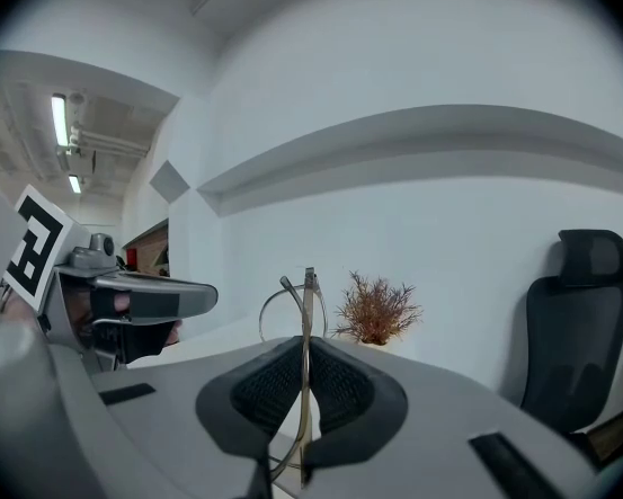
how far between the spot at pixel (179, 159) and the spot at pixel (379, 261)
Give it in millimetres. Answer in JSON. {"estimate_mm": 1082}
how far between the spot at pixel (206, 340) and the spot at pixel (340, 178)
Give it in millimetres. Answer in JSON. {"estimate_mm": 811}
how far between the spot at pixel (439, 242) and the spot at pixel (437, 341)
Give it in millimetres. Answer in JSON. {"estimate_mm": 321}
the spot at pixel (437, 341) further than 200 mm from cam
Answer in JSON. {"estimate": true}
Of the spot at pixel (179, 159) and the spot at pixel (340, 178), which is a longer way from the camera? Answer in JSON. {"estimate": "spot at pixel (179, 159)"}
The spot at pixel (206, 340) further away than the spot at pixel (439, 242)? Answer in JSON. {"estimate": true}
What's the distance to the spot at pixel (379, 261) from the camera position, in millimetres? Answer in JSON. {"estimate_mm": 533}
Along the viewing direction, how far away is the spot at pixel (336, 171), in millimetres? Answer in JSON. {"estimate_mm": 597}
